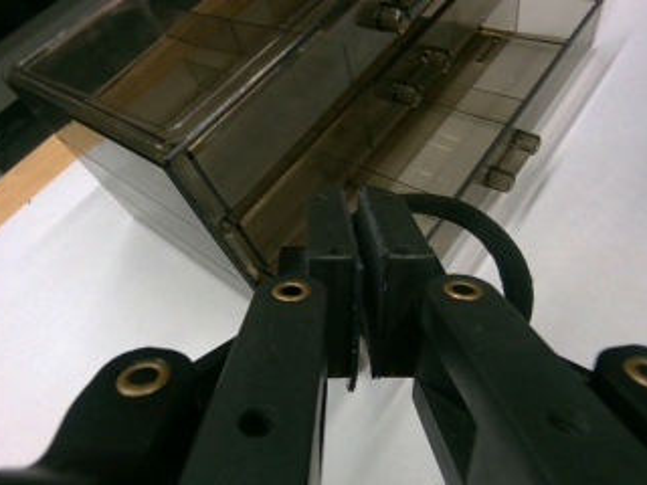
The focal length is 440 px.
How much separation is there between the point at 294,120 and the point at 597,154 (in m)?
0.15

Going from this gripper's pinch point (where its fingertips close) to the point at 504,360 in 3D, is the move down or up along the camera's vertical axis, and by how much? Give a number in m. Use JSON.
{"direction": "down", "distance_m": 0.021}

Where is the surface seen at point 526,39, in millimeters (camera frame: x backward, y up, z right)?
(-267, 124, 124)

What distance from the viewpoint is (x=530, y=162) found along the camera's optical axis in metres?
0.22

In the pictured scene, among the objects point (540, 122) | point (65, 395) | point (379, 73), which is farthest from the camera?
point (540, 122)

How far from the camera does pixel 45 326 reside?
24.0 cm

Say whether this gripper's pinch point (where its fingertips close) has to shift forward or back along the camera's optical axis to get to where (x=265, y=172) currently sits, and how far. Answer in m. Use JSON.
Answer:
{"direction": "forward", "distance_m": 0.051}

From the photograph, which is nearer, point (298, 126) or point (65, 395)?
point (298, 126)

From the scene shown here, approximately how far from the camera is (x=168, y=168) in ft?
0.42

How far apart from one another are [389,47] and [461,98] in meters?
0.09

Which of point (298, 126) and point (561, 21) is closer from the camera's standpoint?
point (298, 126)

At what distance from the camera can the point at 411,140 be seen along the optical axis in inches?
9.55

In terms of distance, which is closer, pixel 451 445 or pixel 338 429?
pixel 451 445

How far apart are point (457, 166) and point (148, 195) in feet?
0.49

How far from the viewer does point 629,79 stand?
0.770 ft

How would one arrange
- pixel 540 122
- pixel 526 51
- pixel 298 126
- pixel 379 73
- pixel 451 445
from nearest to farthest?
pixel 451 445 → pixel 298 126 → pixel 379 73 → pixel 540 122 → pixel 526 51

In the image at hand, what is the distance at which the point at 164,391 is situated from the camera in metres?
0.06

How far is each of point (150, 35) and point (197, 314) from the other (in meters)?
0.14

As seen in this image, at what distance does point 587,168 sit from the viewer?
20.9 cm

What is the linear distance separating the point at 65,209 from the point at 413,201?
0.896ft

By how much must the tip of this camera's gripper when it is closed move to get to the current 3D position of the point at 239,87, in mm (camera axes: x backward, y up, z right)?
(-32, 45, -31)

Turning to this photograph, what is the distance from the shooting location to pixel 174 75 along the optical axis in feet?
0.73

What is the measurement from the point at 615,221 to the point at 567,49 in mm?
90

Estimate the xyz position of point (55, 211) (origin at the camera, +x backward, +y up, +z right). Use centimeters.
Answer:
(-29.7, 2.1, -18.4)

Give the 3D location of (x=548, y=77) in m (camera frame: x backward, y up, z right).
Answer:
(-0.210, 0.079, 0.108)

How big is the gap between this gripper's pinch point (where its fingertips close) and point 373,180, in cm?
12.4

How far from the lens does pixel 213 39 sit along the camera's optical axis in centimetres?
22.9
